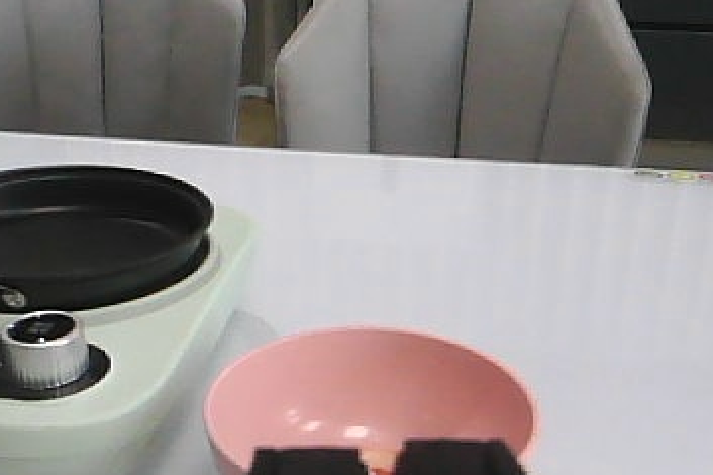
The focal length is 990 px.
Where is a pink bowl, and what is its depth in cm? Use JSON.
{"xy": [366, 391], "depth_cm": 44.0}
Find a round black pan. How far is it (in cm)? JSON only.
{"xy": [77, 239], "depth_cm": 54.8}
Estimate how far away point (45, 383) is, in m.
0.39
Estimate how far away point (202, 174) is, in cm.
84.1
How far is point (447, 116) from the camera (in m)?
1.36
